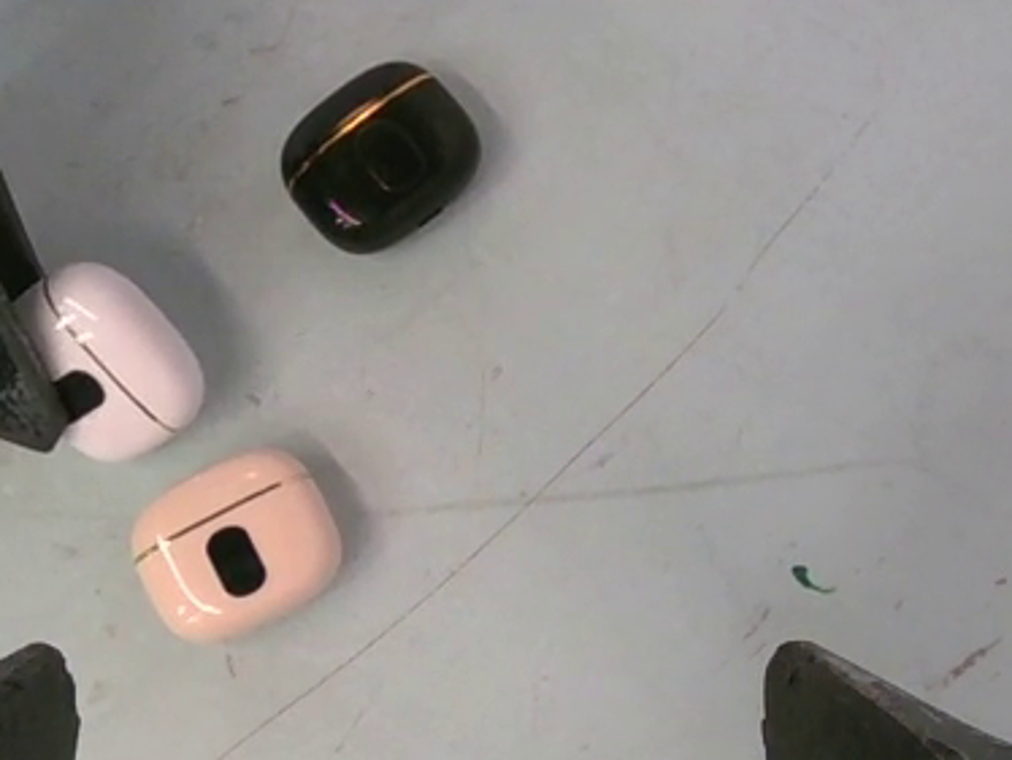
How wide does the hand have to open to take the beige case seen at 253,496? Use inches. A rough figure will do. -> Looks like 2in.
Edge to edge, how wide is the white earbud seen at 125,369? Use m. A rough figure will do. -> It measures about 0.04m.
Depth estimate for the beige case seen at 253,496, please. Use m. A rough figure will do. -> Roughly 0.31m from the viewpoint.
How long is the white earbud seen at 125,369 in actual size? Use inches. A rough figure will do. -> 2in, roughly.
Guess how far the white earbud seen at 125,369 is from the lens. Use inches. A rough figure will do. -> Roughly 12in.
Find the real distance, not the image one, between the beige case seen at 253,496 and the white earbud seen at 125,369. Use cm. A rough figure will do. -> About 5cm.
